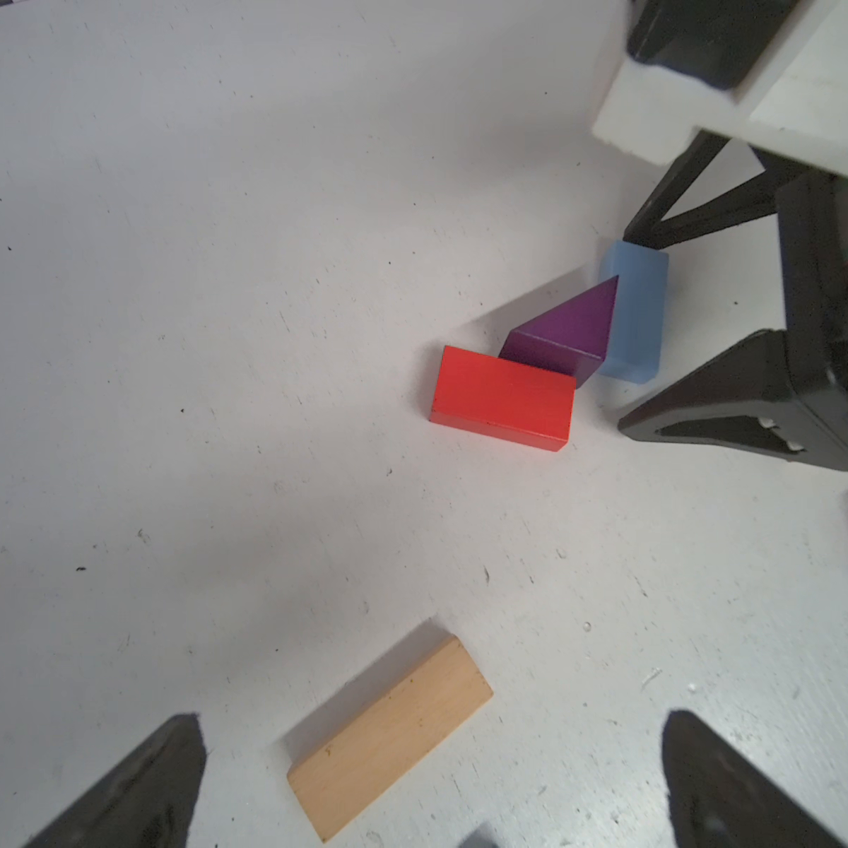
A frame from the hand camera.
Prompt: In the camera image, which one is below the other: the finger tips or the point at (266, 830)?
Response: The point at (266, 830).

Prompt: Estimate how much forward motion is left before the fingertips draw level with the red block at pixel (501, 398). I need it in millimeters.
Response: 125 millimeters.

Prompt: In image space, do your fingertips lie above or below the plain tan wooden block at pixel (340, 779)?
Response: Above.

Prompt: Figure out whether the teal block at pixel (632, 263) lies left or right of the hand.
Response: Right.

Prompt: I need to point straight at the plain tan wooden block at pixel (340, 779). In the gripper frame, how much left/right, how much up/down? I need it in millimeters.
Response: Left: 19 millimeters, down: 85 millimeters.

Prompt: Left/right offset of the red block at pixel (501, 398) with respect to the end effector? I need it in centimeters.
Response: Right: 4.5 centimeters.

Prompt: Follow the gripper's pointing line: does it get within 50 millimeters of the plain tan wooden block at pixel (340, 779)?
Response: No.

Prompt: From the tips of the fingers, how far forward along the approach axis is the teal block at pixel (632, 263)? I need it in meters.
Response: 0.169 meters.

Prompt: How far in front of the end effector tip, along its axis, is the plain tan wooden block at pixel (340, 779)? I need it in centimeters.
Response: 3.6 centimeters.

